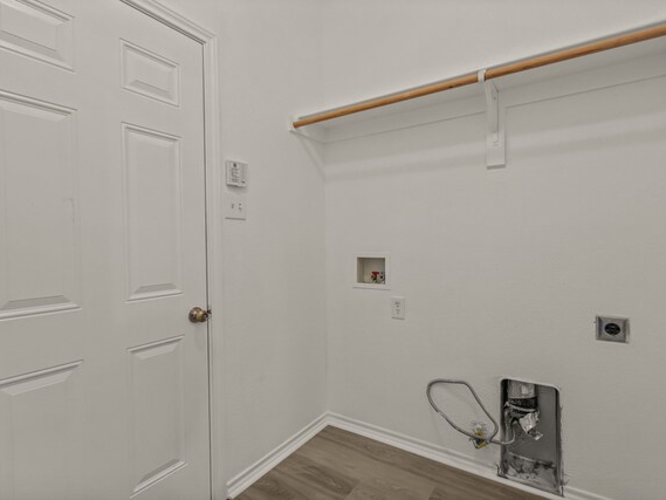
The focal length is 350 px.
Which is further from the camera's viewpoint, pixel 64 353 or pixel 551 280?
pixel 551 280

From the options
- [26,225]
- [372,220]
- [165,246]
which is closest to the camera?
[26,225]

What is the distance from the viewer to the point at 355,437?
1.95 m

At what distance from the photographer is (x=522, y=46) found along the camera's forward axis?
4.94ft

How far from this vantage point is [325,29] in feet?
6.89

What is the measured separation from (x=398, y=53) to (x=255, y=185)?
1.04m

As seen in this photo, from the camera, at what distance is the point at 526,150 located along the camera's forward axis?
4.92ft

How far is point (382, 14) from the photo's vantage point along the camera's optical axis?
6.13ft

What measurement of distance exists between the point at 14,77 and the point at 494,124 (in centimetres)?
167

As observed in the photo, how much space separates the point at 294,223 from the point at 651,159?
1.56 metres

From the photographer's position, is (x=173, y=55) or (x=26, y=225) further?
(x=173, y=55)

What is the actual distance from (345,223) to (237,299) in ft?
2.60

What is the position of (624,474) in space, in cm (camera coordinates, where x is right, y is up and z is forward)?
(117, -90, 134)

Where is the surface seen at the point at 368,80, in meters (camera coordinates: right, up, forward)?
(0.20, 0.95, 1.94)

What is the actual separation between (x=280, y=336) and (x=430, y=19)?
178 cm

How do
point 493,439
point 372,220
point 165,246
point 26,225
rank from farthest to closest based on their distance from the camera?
point 372,220
point 493,439
point 165,246
point 26,225

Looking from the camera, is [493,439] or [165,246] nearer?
[165,246]

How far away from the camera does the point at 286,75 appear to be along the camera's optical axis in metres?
1.84

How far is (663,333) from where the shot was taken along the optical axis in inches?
49.9

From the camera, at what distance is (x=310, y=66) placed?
6.59 feet

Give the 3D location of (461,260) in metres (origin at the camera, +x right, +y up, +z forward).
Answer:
(0.63, -0.05, 1.67)

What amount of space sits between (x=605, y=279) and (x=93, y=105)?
76.5 inches

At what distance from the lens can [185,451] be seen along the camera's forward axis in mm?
1363
